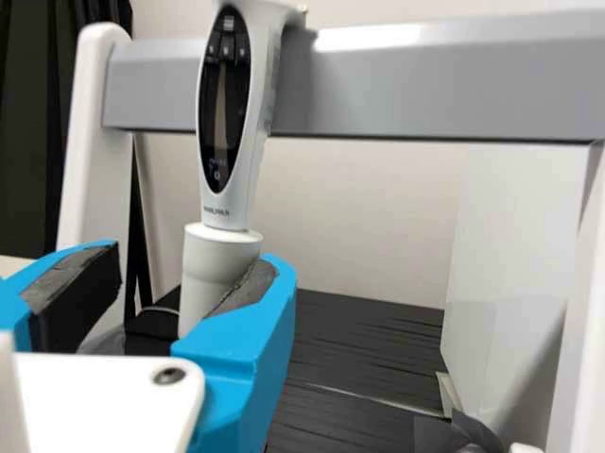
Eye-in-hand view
**Need the closer of the point at 274,103 and the point at 125,122 to the camera. Answer in JSON.**
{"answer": "point at 274,103"}

**Estimate how far from the lens the point at 509,225 is. (in centimeters) Round it. Answer in JSON.**
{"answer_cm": 32}

**Is it the case that the point at 509,96 lies farther from the camera than the point at 371,343? Answer in JSON.**
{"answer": false}

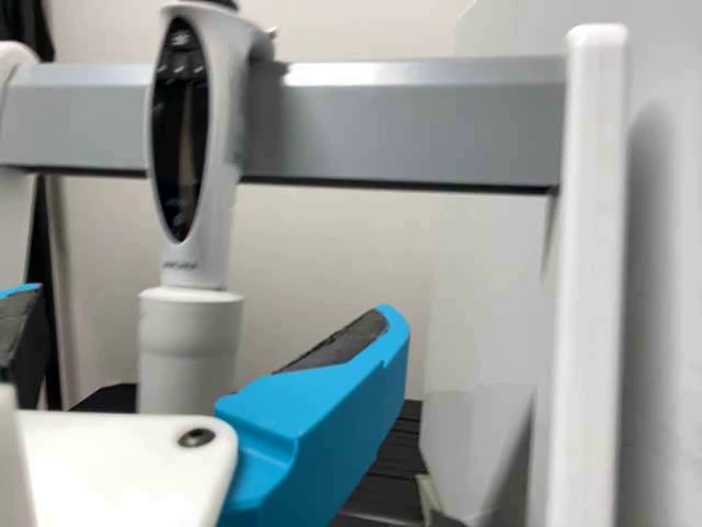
**Need the closer of the point at 487,447 and the point at 631,496 to the camera. Answer in JSON.**
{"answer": "point at 631,496"}

**Estimate how far from the lens the point at 453,142 is. (in centimeters) Round it. Answer in JSON.**
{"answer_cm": 18}

**Is it the case that the point at 168,335 lies farther from the camera than the point at 341,94? Answer in JSON.**
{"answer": false}

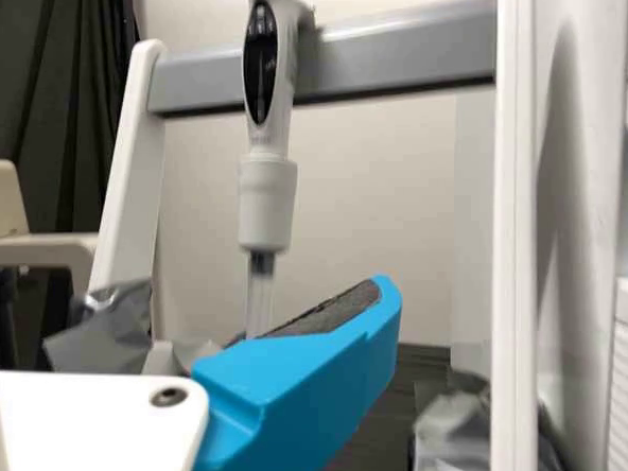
**Need the closer of the point at 548,202 and the point at 503,50 to the camera. Answer in JSON.**
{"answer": "point at 503,50"}

**Estimate how far from the lens the point at 546,142 is. (in centimeters) Round it. Answer in JSON.**
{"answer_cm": 30}

**Is it the case that the point at 77,72 lies farther from the camera than the point at 135,280? Answer in JSON.**
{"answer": true}

